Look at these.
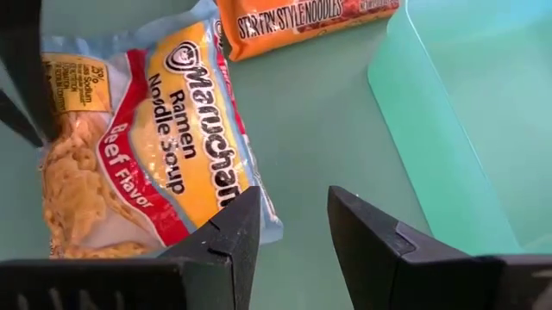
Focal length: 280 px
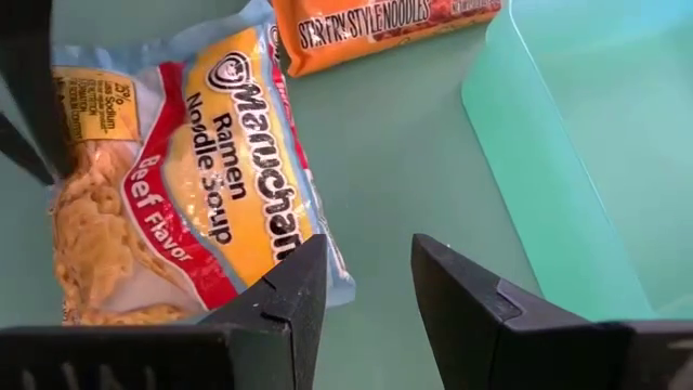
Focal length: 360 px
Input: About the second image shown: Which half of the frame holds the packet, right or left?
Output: Left
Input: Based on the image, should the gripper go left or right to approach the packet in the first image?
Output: Left
